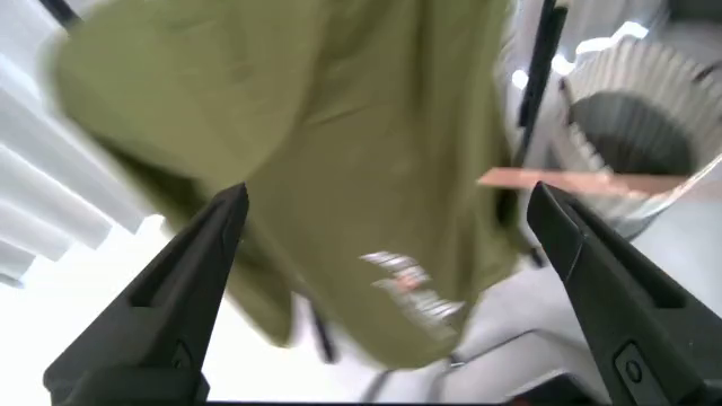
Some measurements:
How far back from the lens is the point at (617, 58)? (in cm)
Depth: 104.3 cm.
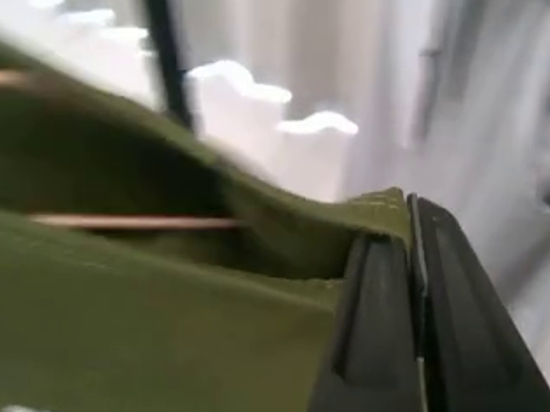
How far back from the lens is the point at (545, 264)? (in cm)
Depth: 36.1 cm.
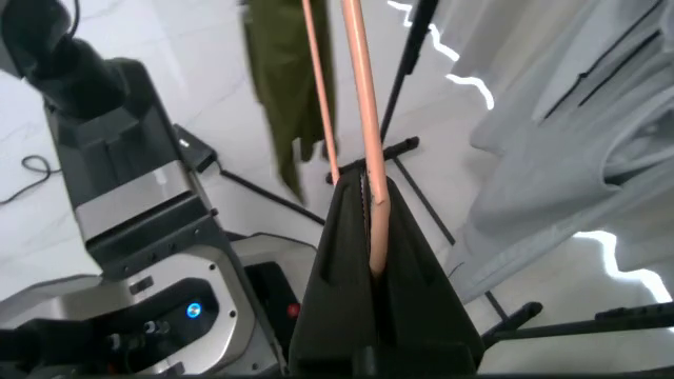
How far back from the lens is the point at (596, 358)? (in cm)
Depth: 107.6 cm.
